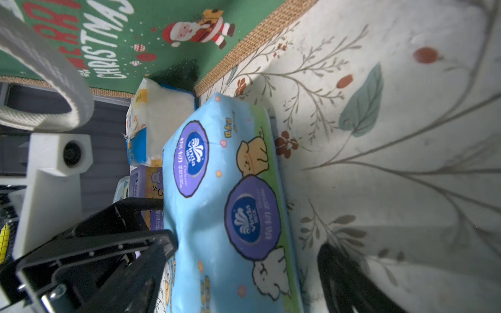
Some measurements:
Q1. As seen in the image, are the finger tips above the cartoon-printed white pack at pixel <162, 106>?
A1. No.

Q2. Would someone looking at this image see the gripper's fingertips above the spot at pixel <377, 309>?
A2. Yes.

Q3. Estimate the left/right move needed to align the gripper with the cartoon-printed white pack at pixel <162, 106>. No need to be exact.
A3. Around 9 centimeters left.

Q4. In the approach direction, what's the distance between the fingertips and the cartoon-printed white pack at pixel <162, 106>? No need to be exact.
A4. Approximately 14 centimeters.

